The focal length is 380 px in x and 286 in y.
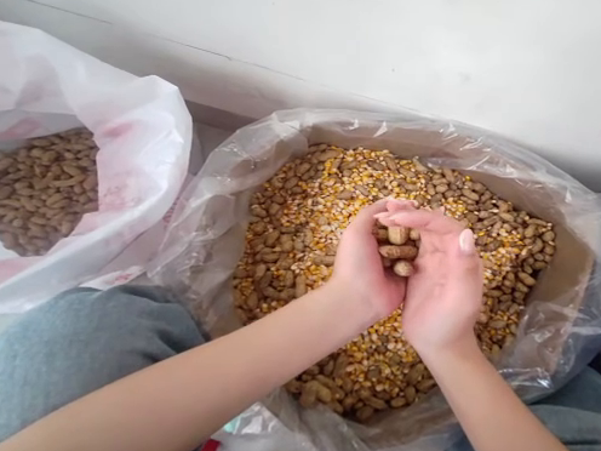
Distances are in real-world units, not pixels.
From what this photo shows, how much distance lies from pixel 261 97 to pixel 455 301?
0.493m

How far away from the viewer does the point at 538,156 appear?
1.427 ft

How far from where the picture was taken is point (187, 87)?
0.590m

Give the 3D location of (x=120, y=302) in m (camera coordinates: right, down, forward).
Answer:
(-0.117, 0.066, 0.301)

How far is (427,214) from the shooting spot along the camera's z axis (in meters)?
0.219

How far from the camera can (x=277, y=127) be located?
1.491 ft

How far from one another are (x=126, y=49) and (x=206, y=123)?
204 millimetres

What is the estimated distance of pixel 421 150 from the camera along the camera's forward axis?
516mm

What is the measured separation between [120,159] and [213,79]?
0.190m

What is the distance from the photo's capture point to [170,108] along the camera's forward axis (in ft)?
1.489

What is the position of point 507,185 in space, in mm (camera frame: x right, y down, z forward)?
(299, -74, 501)

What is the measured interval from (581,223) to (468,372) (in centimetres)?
33.0

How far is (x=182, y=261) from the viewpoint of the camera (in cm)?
43.1

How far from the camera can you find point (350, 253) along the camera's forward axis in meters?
0.270

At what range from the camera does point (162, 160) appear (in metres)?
0.421

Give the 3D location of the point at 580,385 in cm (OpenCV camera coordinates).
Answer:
(30.9, 23.7, 40.2)
